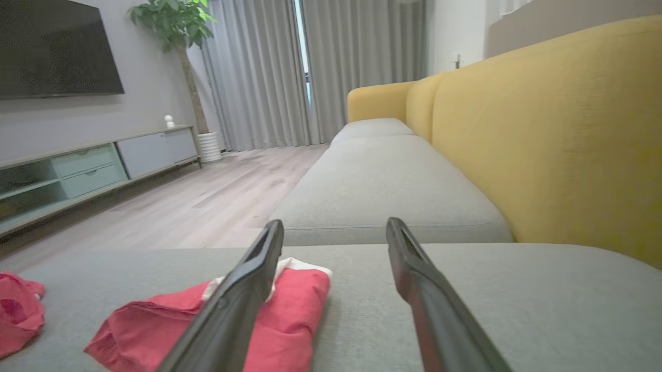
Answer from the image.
(1) does the TV cabinet near (93, 165) sit closer to the lens than the folded garment near (295, 310) does
Write 1 for yes and 0 for no.
Solution: 0
(2) Estimate how far from the lens pixel (486, 17) is. Tell me briefly.
Solution: Maybe 134 cm.
(3) Checking: how far is pixel (60, 55) from my camera right now? Tell me briefly.
Solution: Looks like 176 cm.
(4) For this image, determine the depth of pixel (118, 125). Tell me briefly.
Solution: Roughly 230 cm from the viewpoint.
